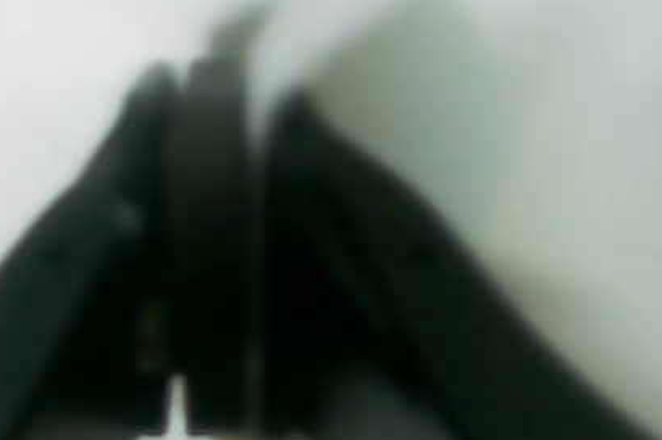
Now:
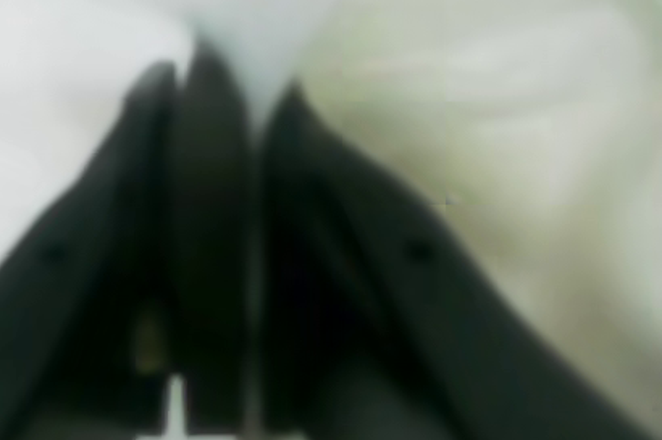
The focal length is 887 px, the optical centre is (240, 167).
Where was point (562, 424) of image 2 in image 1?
on the gripper
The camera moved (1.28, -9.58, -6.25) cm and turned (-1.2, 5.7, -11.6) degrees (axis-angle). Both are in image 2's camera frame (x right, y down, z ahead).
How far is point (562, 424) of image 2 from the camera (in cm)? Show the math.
Match in image 1: it moves with the camera, so can't triangulate
Estimated depth ~ 6.6 cm
